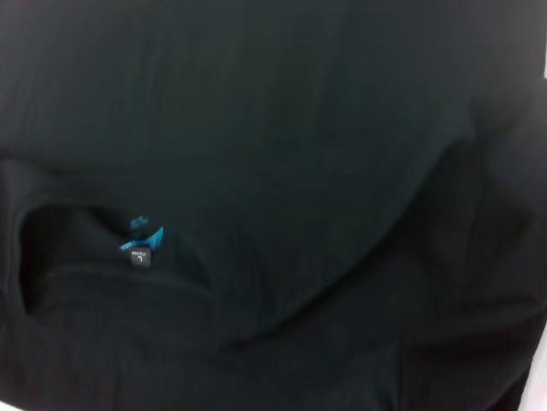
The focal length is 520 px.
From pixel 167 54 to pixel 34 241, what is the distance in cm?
17.2

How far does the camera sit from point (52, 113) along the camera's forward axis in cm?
43.8

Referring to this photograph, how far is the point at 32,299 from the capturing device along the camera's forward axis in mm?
374

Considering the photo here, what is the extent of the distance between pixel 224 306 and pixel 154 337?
2.05 inches

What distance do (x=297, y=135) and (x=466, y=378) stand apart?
6.17 inches

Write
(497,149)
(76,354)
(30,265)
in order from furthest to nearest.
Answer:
(30,265) → (76,354) → (497,149)

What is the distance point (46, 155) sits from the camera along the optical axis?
42.3cm

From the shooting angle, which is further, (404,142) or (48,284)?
(48,284)

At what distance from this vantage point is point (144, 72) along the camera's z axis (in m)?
0.394

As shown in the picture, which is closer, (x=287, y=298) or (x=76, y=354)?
(x=287, y=298)

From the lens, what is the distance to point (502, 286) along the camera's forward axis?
232mm

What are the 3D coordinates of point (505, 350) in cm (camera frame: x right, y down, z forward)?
(9.7, 6.1, 22.3)

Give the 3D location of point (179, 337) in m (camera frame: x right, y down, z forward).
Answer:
(-0.057, 0.075, 0.300)

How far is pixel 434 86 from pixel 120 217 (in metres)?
0.218

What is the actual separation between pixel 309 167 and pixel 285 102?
50mm

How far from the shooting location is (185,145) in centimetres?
34.8

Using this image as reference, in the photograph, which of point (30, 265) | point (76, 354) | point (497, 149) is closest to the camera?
point (497, 149)

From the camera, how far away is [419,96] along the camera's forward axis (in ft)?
0.901

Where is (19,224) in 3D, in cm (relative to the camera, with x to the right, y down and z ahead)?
(-20.3, 1.4, 40.9)

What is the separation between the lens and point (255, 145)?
1.041 feet

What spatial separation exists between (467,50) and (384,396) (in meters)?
0.176

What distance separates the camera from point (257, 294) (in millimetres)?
283
